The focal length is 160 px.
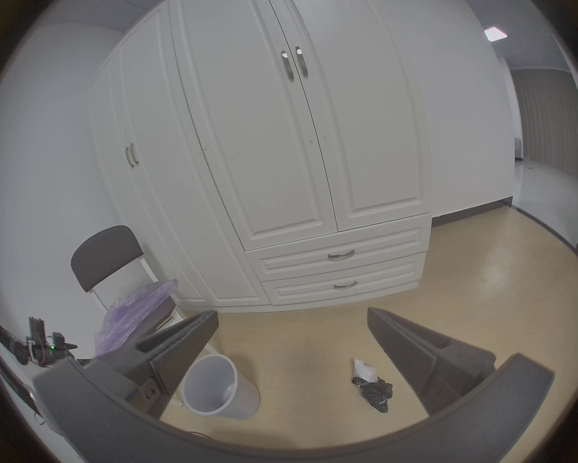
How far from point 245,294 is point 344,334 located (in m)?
0.540

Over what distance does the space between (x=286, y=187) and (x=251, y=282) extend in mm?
503

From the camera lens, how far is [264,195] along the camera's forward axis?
0.575 m

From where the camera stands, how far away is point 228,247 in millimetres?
700

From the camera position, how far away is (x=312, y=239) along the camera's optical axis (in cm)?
62.9

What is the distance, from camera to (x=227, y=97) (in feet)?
1.397

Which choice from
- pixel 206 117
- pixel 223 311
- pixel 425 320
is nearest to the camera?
pixel 206 117

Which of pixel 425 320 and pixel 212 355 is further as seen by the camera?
pixel 425 320

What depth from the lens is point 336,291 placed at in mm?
748

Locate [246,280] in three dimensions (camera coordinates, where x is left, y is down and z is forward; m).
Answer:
(0.215, 0.247, 0.786)

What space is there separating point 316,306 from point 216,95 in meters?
1.040

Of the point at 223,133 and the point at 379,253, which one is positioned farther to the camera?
the point at 379,253

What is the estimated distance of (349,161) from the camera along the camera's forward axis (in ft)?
1.601

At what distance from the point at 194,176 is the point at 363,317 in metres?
0.977

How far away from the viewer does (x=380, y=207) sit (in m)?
0.545

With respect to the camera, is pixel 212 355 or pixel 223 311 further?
pixel 223 311

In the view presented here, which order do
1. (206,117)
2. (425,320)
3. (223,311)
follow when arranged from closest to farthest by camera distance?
(206,117), (425,320), (223,311)

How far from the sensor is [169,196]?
614 mm

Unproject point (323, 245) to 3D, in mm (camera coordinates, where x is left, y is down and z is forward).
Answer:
(-138, 55, 634)

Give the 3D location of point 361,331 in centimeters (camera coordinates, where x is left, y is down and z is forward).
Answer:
(-33.3, 45.9, 63.4)

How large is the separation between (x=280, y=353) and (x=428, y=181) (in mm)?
956

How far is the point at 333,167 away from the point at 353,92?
0.256 m

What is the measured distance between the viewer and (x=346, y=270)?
0.680 m
